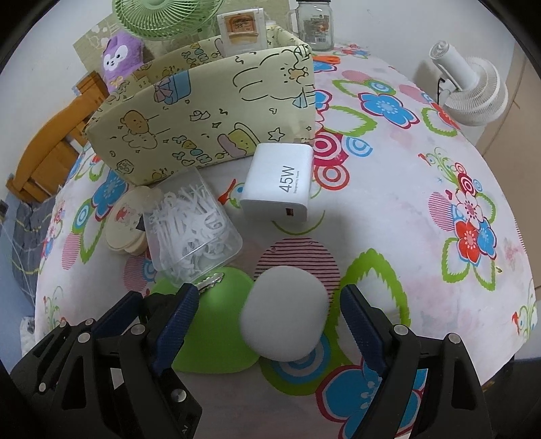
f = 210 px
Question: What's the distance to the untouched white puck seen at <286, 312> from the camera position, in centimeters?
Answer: 11 centimeters

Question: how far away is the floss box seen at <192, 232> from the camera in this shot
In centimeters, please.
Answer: 14 centimeters

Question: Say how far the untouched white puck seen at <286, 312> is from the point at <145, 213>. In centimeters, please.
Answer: 15 centimeters

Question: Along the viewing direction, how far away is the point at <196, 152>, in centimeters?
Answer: 16 centimeters

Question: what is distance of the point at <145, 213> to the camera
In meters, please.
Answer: 0.16 meters

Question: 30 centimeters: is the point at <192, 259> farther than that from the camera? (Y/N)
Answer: N

